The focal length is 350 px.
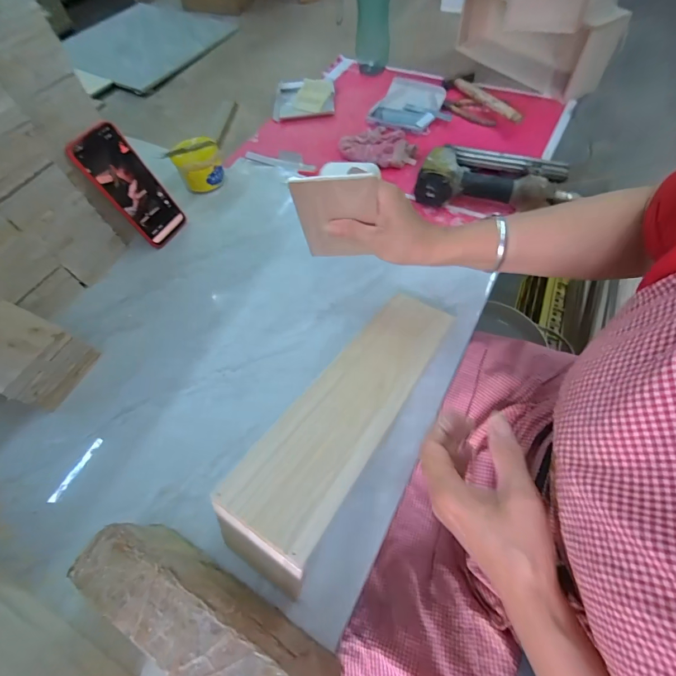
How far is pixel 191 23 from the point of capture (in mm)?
1060

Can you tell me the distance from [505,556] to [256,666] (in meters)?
0.181

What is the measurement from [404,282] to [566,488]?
33.4 cm

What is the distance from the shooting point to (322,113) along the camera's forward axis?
0.779m

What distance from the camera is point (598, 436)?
216mm

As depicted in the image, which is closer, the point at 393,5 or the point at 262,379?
the point at 262,379

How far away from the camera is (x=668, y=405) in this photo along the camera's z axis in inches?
7.39

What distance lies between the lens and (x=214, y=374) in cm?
45.3

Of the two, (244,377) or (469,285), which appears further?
(469,285)

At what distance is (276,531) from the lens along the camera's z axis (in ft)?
0.855

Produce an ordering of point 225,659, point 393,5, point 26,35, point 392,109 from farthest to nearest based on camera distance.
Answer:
point 393,5 → point 392,109 → point 26,35 → point 225,659

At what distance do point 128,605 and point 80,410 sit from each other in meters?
0.273

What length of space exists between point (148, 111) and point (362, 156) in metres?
0.586

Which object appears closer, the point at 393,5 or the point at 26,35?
the point at 26,35

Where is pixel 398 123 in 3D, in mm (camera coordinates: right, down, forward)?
(123, -439, 723)

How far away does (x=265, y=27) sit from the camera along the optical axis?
105.5 centimetres

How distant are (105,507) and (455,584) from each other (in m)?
0.407

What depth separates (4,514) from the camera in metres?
0.379

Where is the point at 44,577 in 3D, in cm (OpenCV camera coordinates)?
(-28.7, 23.5, 34.7)

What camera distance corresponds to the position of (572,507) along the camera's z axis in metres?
0.223

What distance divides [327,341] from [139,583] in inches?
11.95

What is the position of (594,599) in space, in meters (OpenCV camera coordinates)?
(0.147, 0.150, 0.202)

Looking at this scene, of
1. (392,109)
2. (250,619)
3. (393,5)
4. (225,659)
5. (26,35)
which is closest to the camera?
(225,659)
